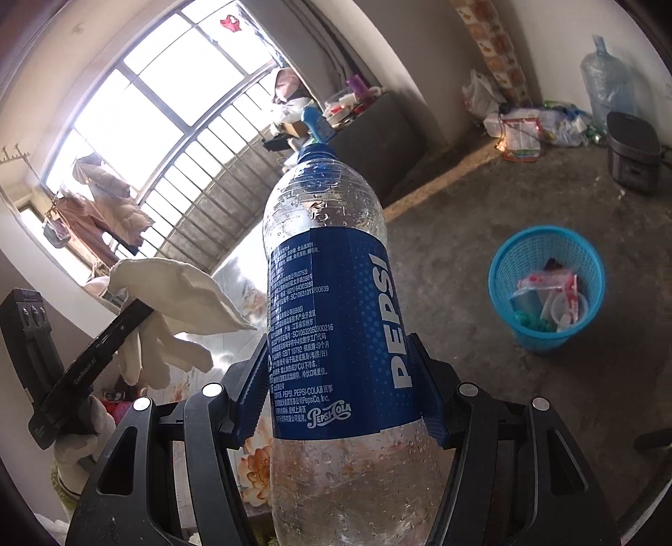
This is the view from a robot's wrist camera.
The estimated depth of point (401, 112) from the camera is 110.2 cm.
For point (418, 284) versus point (366, 321), closer to the camera is point (366, 321).
In the comparison between point (206, 363) and point (258, 273), the closer to the camera is point (206, 363).
Of the two, point (260, 373) and point (185, 214), the farther is point (185, 214).
